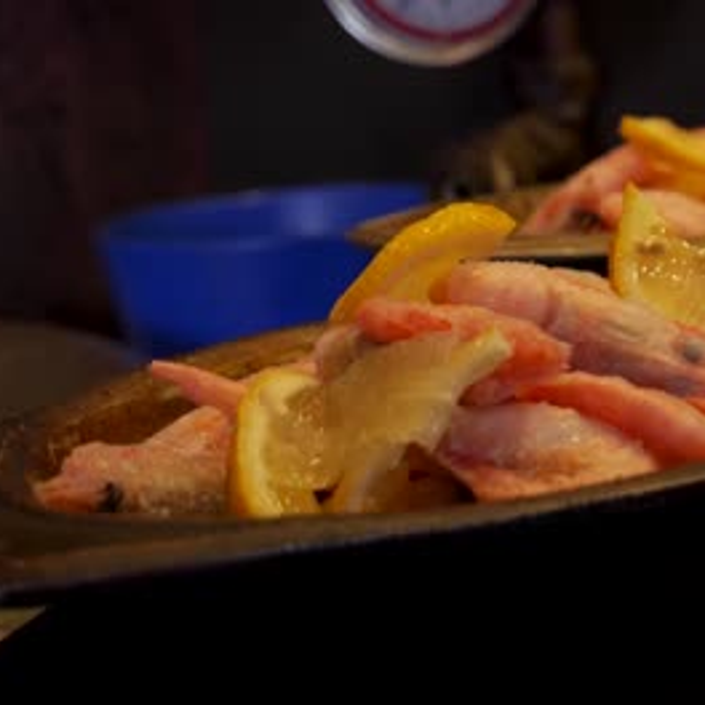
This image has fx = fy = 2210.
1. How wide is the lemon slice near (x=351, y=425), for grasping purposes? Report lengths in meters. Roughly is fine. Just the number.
0.03
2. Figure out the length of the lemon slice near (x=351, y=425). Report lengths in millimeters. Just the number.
69
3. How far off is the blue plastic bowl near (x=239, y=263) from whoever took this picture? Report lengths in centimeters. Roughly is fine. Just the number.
92
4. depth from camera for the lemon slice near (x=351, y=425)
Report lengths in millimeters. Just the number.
489
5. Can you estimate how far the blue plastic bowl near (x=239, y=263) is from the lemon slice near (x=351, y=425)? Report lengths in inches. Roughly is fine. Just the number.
17
